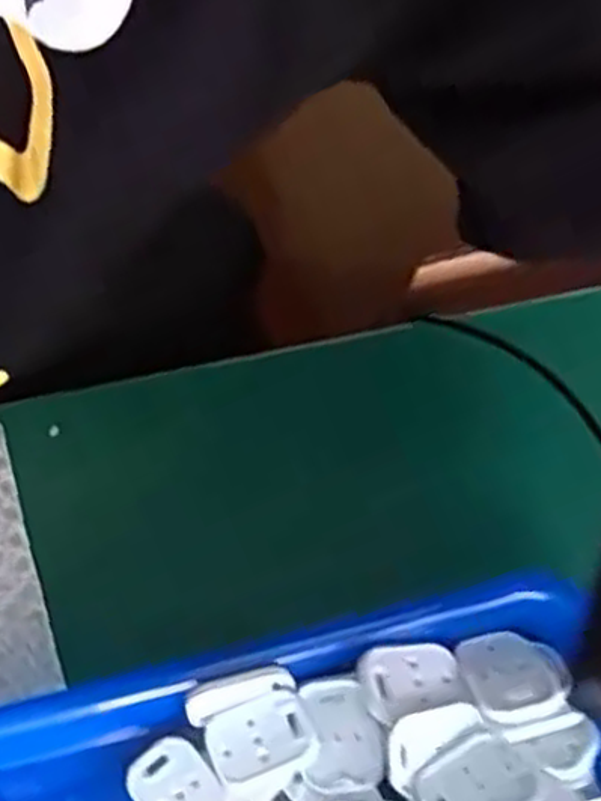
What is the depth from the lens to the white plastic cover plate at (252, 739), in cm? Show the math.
Opposite edges: (209, 757), (310, 723)
True size across the line of sight ≈ 3.9 cm
Size in the image = √((310 − 209)² + (757 − 723)²) = 107 px
Focal length ≈ 990 px
Distance from the camera = focal length × true size / size in the image = 990 × 3.9 / 107 = 36.1 cm
